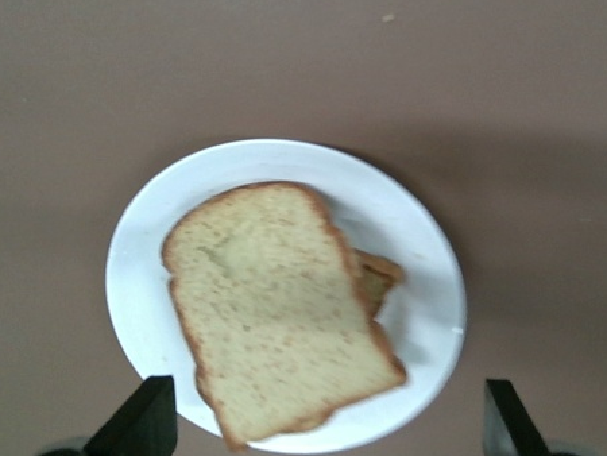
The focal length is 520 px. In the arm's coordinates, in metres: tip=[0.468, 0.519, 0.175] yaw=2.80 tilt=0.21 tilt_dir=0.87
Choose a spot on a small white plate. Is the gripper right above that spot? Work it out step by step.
Small white plate: at (426, 282)
Where the gripper would land: (367, 219)
Gap right in the image ≈ 0.037 m
Gap up in the image ≈ -0.040 m
Image right, in the arm's axes = (cos(yaw), sin(yaw)) = (cos(2.80), sin(2.80)) = (-0.942, 0.335)
Image up, in the arm's axes = (-sin(yaw), cos(yaw)) = (-0.335, -0.942)
Move = gap right × image right + gap up × image up = 0.037 × (-0.942, 0.335) + (-0.040) × (-0.335, -0.942) = (-0.021, 0.050) m
Goal = tip + move = (0.468, 0.519) + (-0.021, 0.050) = (0.447, 0.569) m
Distance to move = √((-0.021)² + 0.050²) = 0.054 m
Lined up (within 0.02 m)? 0.054 ≥ 0.02, so no
